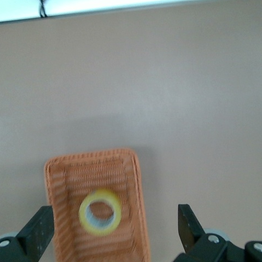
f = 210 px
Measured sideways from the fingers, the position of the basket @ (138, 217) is 3.7 cm to the right.
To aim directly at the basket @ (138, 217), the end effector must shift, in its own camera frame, down.
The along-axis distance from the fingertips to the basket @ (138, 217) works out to 36.9 cm.
